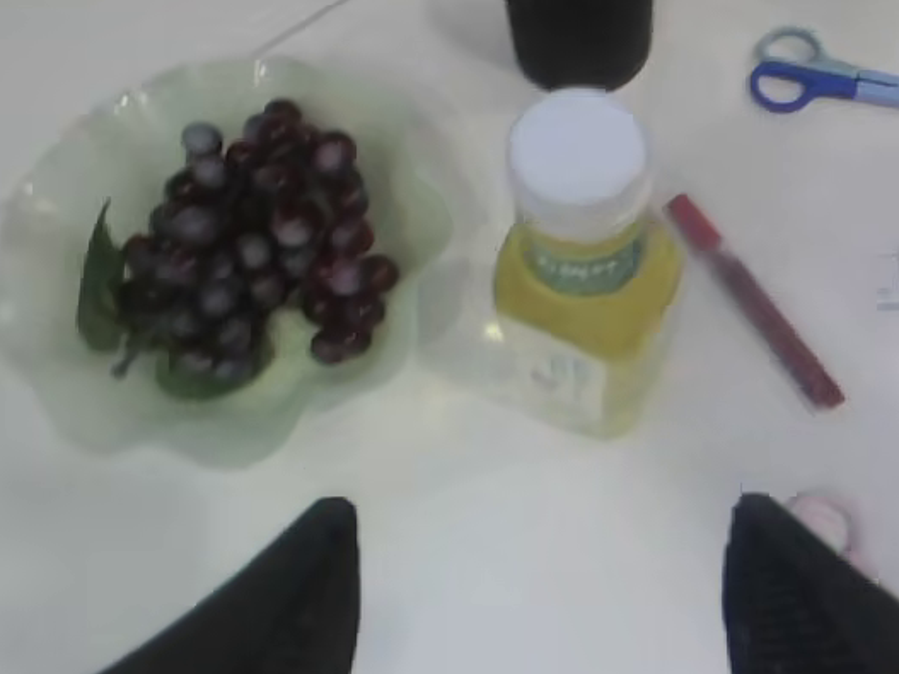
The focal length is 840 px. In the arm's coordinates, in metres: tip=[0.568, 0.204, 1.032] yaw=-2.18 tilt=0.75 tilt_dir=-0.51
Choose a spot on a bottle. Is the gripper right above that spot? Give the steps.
Bottle: pixel (580, 277)
Spot straight below the gripper: (583, 628)
Offset right in the image: about 0.004 m
Offset up in the image: about 0.096 m
Image right, in the arm's axes = (cos(yaw), sin(yaw)) = (cos(-2.18), sin(-2.18)) = (-0.572, -0.820)
Image up, in the arm's axes = (-sin(yaw), cos(yaw)) = (0.820, -0.572)
Move = offset right * image right + offset up * image up = 0.004 * (-0.572, -0.820) + 0.096 * (0.820, -0.572) = (0.076, -0.058) m
New position = tip + move = (0.568, 0.204) + (0.076, -0.058) = (0.644, 0.146) m
Distance to move = sqrt(0.076^2 + (-0.058)^2) = 0.096 m
Lined up (within 0.02 m)? 0.096 >= 0.02, so no
